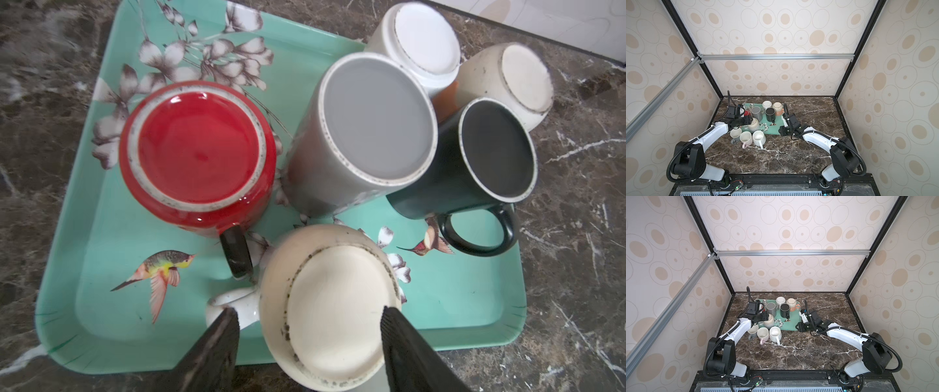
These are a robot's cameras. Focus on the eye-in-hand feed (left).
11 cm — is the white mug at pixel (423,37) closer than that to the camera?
No
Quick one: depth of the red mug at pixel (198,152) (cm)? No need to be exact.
12 cm
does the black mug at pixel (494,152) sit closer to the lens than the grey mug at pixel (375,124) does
No
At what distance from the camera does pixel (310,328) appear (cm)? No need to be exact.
11 cm
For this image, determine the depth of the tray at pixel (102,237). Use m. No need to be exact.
0.17 m
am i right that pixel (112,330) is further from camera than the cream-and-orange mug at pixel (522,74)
No
